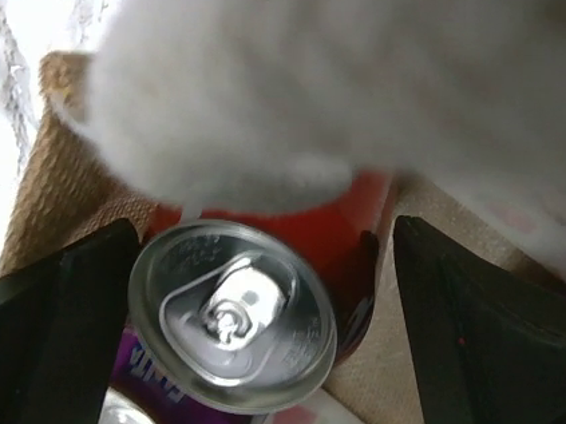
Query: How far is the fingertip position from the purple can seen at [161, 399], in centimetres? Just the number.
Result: 5.9
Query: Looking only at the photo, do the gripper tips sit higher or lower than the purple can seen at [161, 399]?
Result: higher
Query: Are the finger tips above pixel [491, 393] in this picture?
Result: yes
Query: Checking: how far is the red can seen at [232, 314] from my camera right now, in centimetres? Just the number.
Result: 12.3
